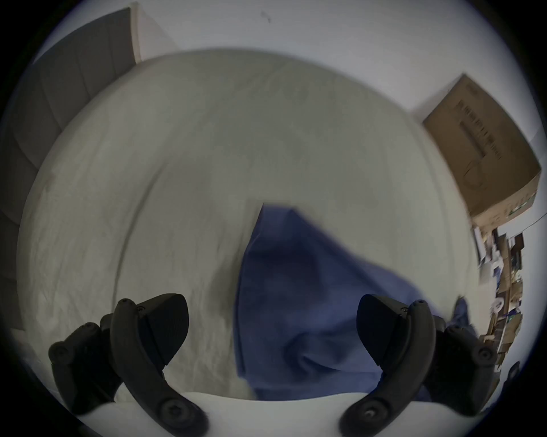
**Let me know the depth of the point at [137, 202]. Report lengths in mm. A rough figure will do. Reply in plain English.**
The z-distance from the camera to the point at [137, 202] is 122 millimetres.

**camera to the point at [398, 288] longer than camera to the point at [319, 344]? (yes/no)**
yes

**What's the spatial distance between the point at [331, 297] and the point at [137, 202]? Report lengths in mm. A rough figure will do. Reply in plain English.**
From the point at [331, 297] to the point at [137, 202] it is 201 millimetres.

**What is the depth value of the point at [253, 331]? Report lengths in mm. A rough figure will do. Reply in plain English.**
The point at [253, 331] has a depth from the camera of 102 millimetres.

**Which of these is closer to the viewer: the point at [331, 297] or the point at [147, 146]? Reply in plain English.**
The point at [331, 297] and the point at [147, 146] differ in depth, and the closer of them is the point at [331, 297].

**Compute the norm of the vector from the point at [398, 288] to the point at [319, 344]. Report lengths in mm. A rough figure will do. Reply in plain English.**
The actual distance between the point at [398, 288] and the point at [319, 344] is close to 109 millimetres.

